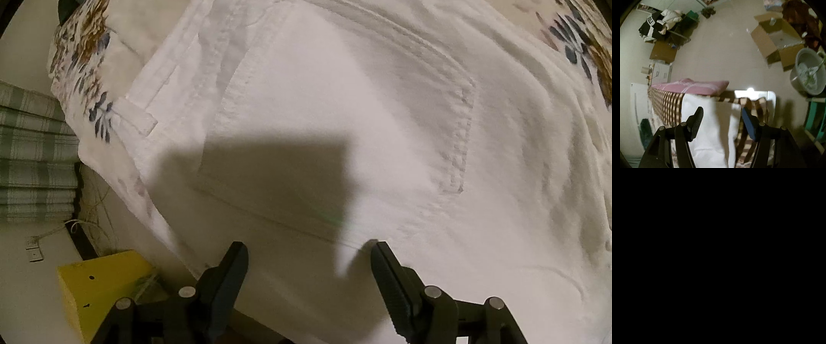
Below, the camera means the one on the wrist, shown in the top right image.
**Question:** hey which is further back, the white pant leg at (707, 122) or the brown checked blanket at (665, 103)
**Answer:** The brown checked blanket

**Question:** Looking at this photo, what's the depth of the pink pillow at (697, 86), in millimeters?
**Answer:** Approx. 397 millimeters

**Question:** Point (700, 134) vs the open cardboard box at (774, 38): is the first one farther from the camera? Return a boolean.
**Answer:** False

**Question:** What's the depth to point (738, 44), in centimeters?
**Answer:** Approx. 92.4 centimeters

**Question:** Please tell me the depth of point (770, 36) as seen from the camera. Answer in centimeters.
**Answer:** Approx. 67.3 centimeters

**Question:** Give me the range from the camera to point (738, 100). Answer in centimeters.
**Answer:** Approx. 25.4 centimeters

